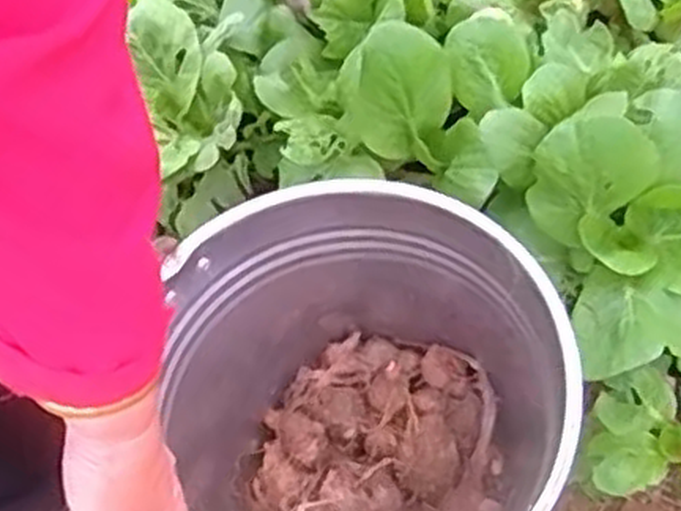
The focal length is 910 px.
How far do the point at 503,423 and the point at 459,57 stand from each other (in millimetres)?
347

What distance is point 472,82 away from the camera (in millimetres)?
861

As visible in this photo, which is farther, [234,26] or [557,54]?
[234,26]

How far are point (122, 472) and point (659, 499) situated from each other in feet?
1.853

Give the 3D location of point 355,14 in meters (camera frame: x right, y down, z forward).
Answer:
(0.016, -0.243, 0.938)

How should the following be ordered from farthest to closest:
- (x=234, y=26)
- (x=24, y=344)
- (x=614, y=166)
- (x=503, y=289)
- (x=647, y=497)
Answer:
1. (x=234, y=26)
2. (x=647, y=497)
3. (x=614, y=166)
4. (x=503, y=289)
5. (x=24, y=344)

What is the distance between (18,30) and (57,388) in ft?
0.616

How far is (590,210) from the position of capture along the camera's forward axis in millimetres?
791

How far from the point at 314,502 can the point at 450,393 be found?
0.157 meters

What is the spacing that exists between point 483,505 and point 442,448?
61mm

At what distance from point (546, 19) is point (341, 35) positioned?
204 mm

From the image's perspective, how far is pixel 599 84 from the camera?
84.9 cm

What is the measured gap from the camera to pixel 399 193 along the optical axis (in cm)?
68.6

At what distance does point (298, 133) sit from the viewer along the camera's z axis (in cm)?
88.0

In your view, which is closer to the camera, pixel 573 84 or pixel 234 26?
pixel 573 84

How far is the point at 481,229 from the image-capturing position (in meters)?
0.667

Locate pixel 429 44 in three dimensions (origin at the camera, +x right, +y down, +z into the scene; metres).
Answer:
(0.081, -0.190, 0.835)

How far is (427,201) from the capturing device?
68.1cm

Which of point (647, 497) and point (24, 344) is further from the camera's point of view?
point (647, 497)

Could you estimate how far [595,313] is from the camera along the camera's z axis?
30.91 inches

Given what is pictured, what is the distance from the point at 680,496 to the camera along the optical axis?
83.0cm

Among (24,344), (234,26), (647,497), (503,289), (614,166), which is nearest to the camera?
(24,344)

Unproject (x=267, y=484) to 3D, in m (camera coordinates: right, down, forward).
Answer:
(-0.066, 0.206, 0.817)
